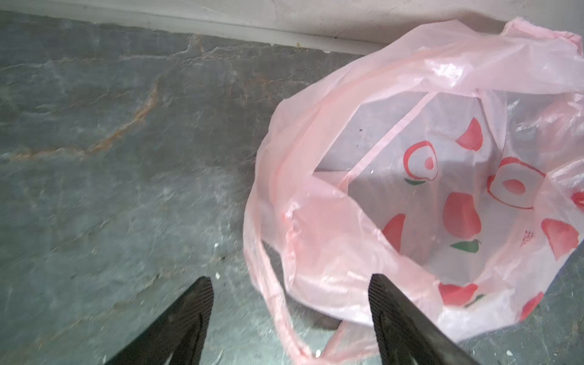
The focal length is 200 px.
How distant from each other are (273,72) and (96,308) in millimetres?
244

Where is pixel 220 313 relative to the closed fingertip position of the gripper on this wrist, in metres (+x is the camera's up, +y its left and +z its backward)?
(-0.060, 0.061, -0.080)

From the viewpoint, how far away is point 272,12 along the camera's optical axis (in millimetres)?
225

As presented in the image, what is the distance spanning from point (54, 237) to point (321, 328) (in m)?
0.230

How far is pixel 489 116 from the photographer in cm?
27.8

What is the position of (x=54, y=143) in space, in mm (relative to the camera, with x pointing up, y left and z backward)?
(24, 193, -166)

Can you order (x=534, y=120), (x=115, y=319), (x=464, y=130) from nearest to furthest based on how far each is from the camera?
(x=115, y=319), (x=464, y=130), (x=534, y=120)

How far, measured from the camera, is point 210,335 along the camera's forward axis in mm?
171

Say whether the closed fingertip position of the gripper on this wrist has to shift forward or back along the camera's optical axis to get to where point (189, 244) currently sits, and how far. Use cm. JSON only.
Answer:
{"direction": "forward", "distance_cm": 8.3}

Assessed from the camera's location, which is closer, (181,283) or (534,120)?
(181,283)

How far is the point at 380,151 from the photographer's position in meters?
0.232

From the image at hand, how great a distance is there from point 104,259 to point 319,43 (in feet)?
0.922

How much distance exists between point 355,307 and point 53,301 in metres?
0.220

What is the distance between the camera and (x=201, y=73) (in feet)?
0.655

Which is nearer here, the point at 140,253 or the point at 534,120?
the point at 140,253

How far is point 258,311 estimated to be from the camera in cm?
18.1

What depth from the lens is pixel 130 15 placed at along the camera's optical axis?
7.60 inches

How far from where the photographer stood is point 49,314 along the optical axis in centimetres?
15.0

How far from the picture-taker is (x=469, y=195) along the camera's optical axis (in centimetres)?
25.2

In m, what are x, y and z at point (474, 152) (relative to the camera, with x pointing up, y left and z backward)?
(0.026, -0.235, -0.263)

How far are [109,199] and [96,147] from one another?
43 millimetres

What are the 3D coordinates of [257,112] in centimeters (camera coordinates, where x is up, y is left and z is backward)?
(5.9, 3.5, -20.6)

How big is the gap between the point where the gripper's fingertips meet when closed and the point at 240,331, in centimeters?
11.9

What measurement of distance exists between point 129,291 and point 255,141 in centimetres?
15.6

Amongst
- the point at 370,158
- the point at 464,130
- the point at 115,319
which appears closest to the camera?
the point at 115,319

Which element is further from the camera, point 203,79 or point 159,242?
point 203,79

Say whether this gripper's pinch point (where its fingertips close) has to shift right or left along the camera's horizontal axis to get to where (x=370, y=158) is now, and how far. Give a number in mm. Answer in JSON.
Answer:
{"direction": "right", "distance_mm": 88}
